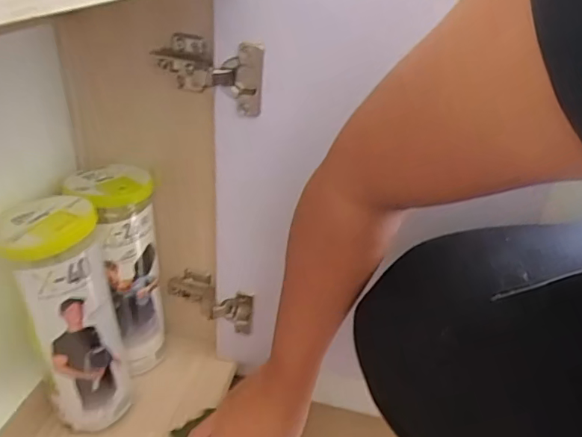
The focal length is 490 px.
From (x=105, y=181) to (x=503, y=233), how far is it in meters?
0.360

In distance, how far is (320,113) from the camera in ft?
1.494

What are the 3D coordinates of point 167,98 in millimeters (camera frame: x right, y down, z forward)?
(-116, -113, 461)

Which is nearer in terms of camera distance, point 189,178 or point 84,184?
point 84,184

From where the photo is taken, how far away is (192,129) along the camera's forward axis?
0.488 m

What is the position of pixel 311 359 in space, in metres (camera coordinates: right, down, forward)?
(0.017, 0.116, 0.409)

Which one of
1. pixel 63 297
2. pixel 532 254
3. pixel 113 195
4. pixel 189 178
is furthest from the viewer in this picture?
pixel 189 178

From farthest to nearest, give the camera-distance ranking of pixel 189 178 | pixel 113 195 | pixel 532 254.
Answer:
pixel 189 178
pixel 113 195
pixel 532 254

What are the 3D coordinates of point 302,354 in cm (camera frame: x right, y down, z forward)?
(0.9, 11.2, 40.8)

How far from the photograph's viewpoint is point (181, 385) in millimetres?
560

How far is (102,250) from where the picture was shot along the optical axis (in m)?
0.470

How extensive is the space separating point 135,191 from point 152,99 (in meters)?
0.088

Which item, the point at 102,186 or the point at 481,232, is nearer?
the point at 481,232

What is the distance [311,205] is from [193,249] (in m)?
0.261

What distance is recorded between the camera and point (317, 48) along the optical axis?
16.50 inches

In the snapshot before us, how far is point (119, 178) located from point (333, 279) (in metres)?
0.248

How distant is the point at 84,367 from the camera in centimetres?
45.1

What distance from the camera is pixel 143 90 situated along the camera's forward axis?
1.493ft

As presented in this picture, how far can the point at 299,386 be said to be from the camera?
0.412m

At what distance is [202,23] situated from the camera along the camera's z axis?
1.382 ft

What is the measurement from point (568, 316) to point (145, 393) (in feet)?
1.382

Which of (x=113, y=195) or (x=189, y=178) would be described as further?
(x=189, y=178)

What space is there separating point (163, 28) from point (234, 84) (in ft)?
0.258
